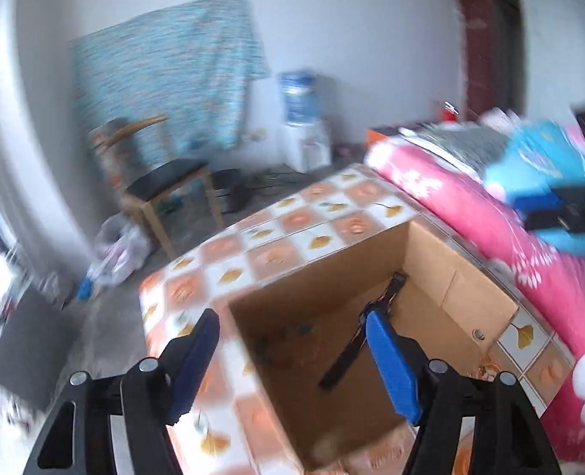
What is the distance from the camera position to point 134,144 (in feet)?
4.672

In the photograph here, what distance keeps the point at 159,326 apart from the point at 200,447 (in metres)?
0.255

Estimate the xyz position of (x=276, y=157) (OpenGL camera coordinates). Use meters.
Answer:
(-0.119, 0.613, -1.914)

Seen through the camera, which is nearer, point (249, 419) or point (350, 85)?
point (249, 419)

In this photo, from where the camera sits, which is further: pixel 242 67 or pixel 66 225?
pixel 242 67

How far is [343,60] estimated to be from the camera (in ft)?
5.414

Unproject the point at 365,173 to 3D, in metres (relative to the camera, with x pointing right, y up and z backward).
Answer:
(0.221, 0.195, -0.746)

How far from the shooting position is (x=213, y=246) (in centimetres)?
60.4

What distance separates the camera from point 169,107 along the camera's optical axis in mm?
1408

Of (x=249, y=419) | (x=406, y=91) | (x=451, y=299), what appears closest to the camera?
(x=249, y=419)

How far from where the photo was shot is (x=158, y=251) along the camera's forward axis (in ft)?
4.608

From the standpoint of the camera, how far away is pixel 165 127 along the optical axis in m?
1.471

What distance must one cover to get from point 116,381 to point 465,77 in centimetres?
323.8

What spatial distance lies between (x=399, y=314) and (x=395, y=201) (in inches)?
12.77

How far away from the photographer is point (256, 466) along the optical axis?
231 millimetres

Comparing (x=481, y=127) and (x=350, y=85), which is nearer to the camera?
(x=481, y=127)

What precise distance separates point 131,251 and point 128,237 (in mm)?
130

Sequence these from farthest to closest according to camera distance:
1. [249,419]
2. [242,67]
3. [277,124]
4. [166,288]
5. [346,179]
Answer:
[277,124] → [242,67] → [346,179] → [166,288] → [249,419]

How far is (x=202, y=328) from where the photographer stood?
95 millimetres

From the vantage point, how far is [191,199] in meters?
1.621

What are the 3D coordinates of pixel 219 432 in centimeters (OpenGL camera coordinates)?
(-10.0, -26.5, -27.3)

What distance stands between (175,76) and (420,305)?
5.789ft

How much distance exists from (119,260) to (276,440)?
1.325 metres
